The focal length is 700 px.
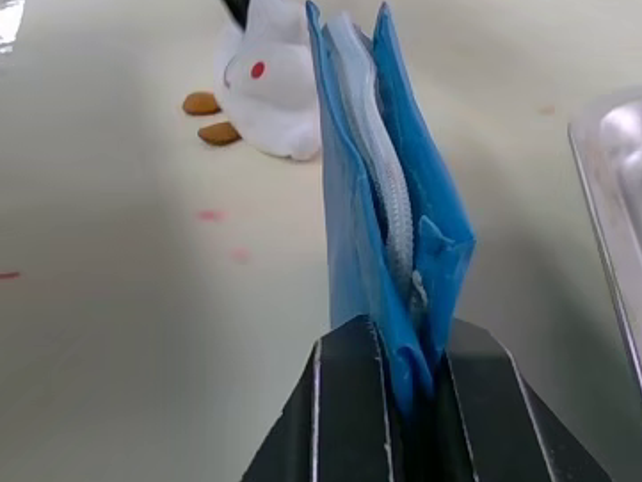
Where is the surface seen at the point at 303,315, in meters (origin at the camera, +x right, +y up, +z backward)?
(-0.006, -0.024, -0.226)

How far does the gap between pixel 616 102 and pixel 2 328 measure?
0.244m

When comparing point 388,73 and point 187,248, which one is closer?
point 388,73

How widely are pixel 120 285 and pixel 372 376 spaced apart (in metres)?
0.189

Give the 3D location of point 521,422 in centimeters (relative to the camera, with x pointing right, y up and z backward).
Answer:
(2.0, -1.8, -6.7)

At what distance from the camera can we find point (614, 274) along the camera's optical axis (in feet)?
0.646

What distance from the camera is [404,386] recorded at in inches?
2.86

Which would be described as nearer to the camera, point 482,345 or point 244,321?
point 482,345

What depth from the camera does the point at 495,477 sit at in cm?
6.2

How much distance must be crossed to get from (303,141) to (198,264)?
8.1 cm

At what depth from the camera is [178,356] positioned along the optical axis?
215 mm

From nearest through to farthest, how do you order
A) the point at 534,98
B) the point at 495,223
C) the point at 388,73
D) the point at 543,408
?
the point at 543,408, the point at 388,73, the point at 495,223, the point at 534,98

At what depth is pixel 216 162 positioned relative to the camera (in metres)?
0.313

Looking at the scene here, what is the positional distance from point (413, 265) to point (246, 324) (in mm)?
149

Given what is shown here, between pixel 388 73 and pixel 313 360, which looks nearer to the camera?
pixel 313 360

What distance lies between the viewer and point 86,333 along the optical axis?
8.90 inches

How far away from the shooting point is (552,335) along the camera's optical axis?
0.207 m

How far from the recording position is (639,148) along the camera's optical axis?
0.279 m

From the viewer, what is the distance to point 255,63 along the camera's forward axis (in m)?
0.297

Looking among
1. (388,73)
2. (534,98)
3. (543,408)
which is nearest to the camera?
(543,408)

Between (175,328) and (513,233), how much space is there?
0.122 metres

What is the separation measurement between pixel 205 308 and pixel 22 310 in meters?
0.065

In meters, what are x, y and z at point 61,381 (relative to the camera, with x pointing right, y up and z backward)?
(-0.079, -0.043, -0.209)
